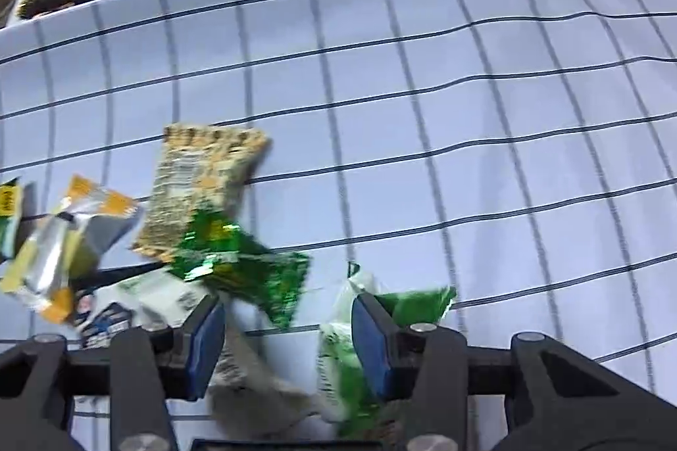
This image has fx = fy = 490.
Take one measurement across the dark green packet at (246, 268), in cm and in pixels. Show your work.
Physical span ≈ 5.4 cm
Endpoints: (183, 237), (300, 295)
Apparent span = √((300 - 183)² + (295 - 237)²) = 131 px
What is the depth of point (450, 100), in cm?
22.6
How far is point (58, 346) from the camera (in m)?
0.082
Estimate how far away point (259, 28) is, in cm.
25.8
